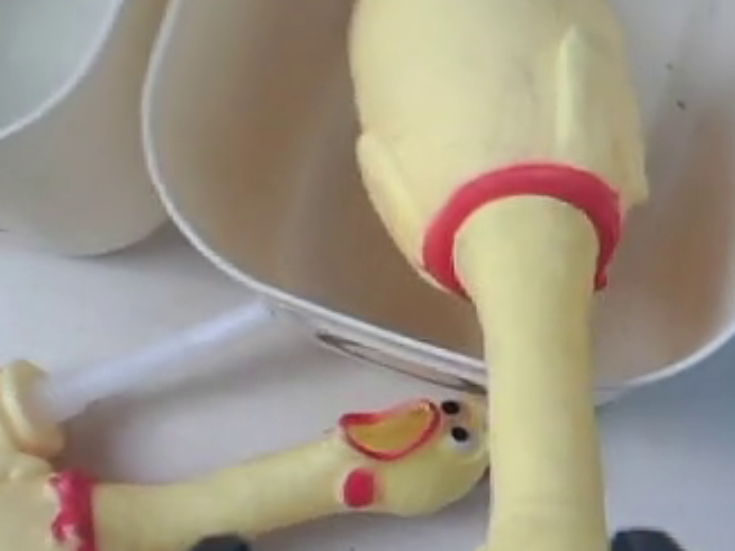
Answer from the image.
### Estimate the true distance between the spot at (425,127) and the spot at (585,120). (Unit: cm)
4.2cm

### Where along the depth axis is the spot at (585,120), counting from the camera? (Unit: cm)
29.3cm

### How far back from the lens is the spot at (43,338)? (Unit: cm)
45.3cm

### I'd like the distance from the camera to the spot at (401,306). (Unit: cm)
43.6cm

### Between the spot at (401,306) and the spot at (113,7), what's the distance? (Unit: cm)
16.8cm

